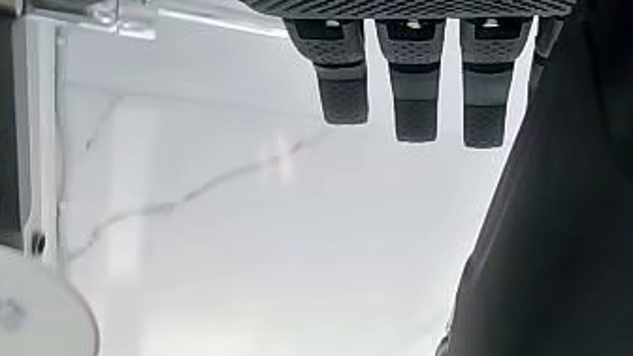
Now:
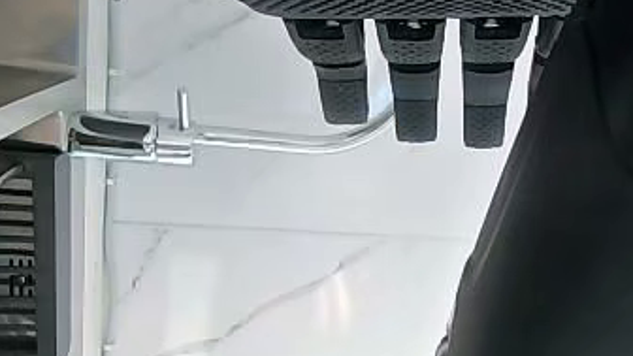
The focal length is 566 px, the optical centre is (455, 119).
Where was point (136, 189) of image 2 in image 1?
[86, 47]
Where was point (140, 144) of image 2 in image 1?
[95, 12]
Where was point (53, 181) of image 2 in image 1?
[11, 48]
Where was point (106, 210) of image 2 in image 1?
[59, 74]
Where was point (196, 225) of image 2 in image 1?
[153, 96]
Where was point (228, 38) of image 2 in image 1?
out of view
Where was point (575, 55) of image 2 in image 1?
on the gripper
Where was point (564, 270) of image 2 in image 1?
on the gripper
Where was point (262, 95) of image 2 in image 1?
out of view
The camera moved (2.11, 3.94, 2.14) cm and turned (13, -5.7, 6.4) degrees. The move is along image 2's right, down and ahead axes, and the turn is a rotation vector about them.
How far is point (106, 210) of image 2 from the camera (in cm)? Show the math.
Same point in image 1: (59, 74)
Lens distortion: small
Without the rotation = (59, 74) rotated by (-13, 5.7, -6.4) degrees = (137, 241)
Parallax in x = 137 - 106 = 31 px
Pixels from centre = 137 - 455 = -318 px
Depth = (focal length · move right - pixels from centre · move ahead) / parallax = (566 · 2.11 - (-318) · 2.14) / 31 = (1194.26 - (-680.52)) / 31 = 1874.78 / 31 = 60.5 cm
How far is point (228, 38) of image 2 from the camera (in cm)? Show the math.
Same point in image 1: out of view, so can't triangulate
Estimated depth ≈ 62.4 cm
